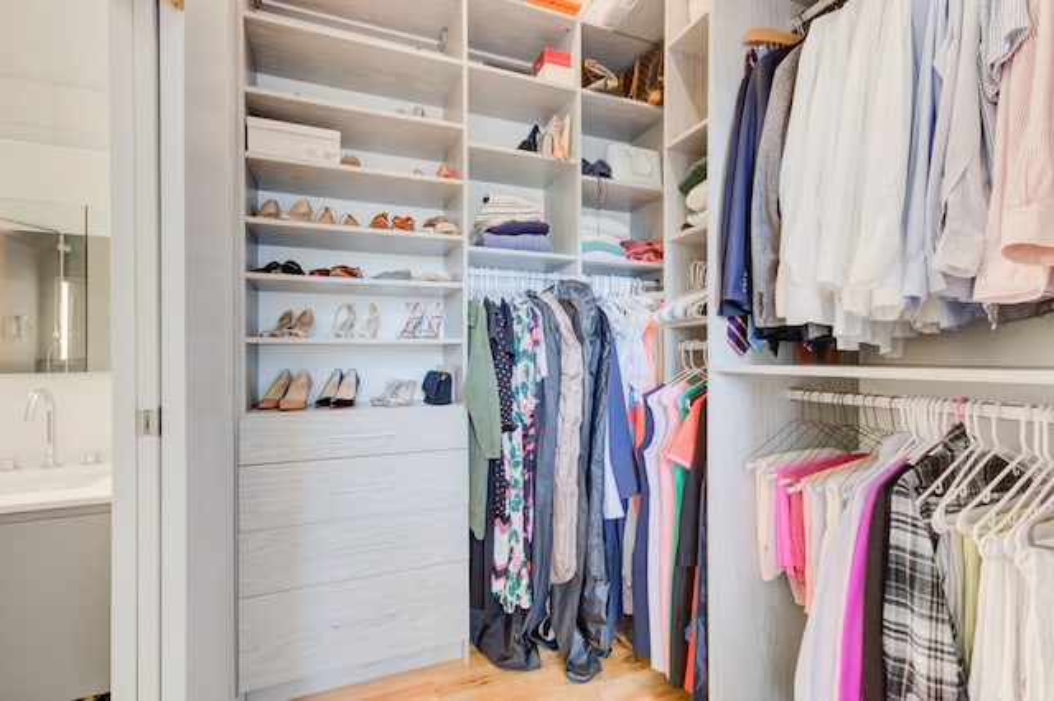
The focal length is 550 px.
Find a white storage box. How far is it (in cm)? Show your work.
Location: (292, 140)
Opposite edges: (246, 130), (340, 148)
Span in pixels = √((340 − 246)² + (148 − 130)²) = 96 px
True span ≈ 31.2 cm
Distance = focal length × true span / span in pixels = 550 × 31.2 / 96 = 178.8 cm
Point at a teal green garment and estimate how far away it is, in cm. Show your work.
Location: (480, 415)
Opposite edges: (480, 300), (480, 538)
Span in pixels = 538 − 300 = 238 px
True span ≈ 78.9 cm
Distance = focal length × true span / span in pixels = 550 × 78.9 / 238 = 182.3 cm
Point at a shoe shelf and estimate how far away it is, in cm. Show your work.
Location: (361, 124)
Opposite edges: (246, 99), (455, 145)
Span in pixels = √((455 − 246)² + (145 − 99)²) = 214 px
True span ≈ 75.1 cm
Distance = focal length × true span / span in pixels = 550 × 75.1 / 214 = 193.0 cm
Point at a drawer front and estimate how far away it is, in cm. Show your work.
Location: (349, 433)
Opposite edges: (239, 440), (466, 425)
Span in pixels = √((466 − 239)² + (440 − 425)²) = 227 px
True span ≈ 72.3 cm
Distance = focal length × true span / span in pixels = 550 × 72.3 / 227 = 175.2 cm
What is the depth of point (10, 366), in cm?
106.2
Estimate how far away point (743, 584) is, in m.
1.512
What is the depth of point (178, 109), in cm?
112.6
